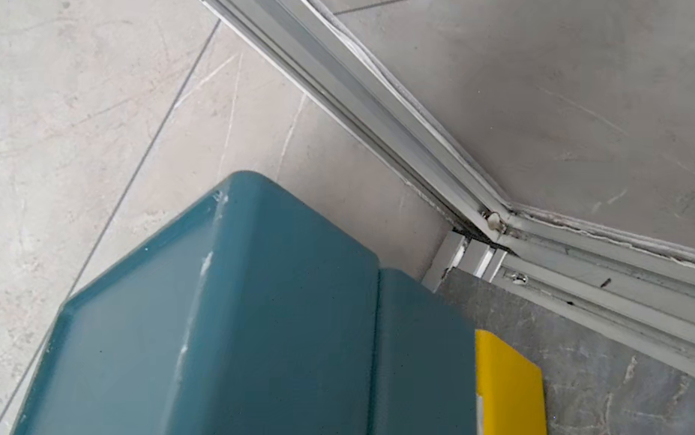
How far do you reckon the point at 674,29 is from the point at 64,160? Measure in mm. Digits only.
304

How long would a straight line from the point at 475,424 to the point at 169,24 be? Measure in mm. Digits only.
268

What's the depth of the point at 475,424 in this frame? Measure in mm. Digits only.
230

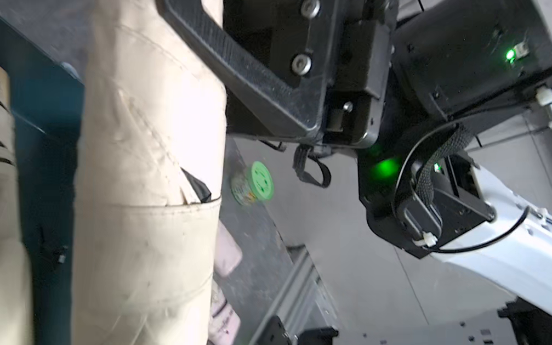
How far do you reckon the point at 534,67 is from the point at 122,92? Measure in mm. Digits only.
211

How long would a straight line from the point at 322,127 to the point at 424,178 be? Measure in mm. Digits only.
117

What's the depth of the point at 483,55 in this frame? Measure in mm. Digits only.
216

